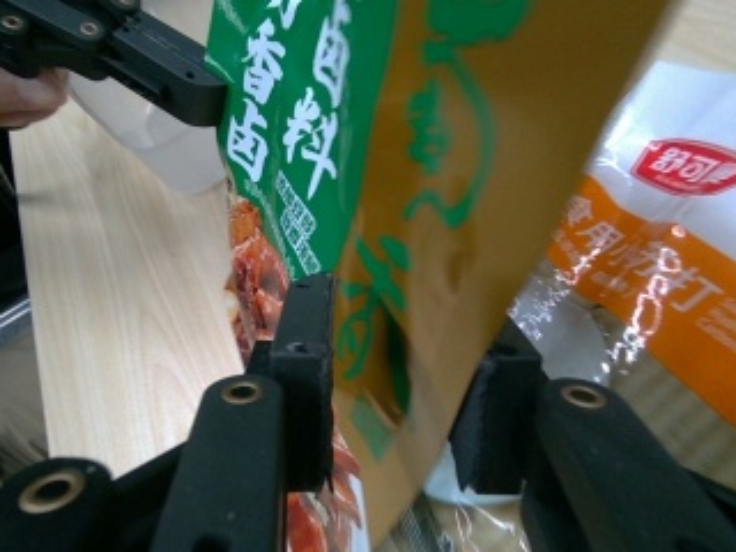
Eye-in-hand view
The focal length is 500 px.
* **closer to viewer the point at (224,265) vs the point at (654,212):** the point at (654,212)
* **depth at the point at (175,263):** 0.29 metres
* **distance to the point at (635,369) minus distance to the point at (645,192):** -0.04 metres
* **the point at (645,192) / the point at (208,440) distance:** 0.19 metres
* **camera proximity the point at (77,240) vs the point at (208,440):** the point at (208,440)
